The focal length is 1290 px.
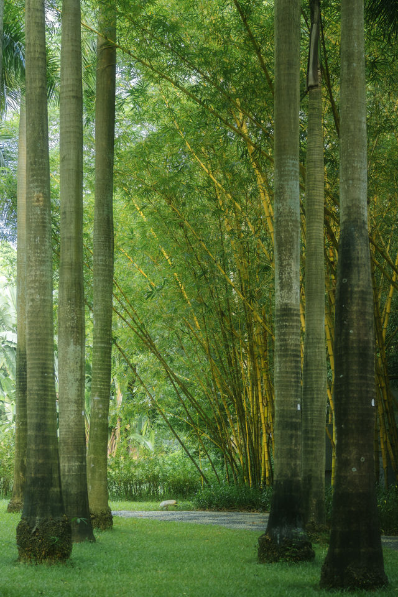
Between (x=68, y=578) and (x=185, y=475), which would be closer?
(x=68, y=578)

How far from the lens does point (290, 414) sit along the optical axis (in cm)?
959

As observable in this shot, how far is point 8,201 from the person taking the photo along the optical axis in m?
21.5

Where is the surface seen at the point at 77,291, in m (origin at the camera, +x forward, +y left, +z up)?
(11.66, 1.10, 0.06)

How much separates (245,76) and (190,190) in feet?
10.5

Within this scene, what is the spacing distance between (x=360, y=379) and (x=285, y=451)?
6.63 ft

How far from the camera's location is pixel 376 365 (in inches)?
547

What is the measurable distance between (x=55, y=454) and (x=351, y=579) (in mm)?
3078

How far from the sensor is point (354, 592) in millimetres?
7176

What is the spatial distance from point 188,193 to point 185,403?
27.3 feet

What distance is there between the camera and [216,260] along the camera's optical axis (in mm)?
16687

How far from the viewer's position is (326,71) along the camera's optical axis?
12187 millimetres

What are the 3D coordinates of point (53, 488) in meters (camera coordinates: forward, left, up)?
(9.57, 1.08, -1.41)

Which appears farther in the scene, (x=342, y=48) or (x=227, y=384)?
(x=227, y=384)

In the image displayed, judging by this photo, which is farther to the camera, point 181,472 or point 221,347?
point 181,472

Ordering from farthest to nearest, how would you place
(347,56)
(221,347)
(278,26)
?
(221,347) → (278,26) → (347,56)

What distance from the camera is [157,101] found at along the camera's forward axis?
1628cm

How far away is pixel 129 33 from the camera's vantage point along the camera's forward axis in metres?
12.6

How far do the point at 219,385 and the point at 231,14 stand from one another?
7240mm

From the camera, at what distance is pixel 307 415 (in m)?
11.4

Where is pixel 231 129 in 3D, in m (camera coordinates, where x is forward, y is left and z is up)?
(13.52, -0.34, 1.78)

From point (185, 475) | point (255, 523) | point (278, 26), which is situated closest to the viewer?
point (278, 26)

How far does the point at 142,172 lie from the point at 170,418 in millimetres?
13356
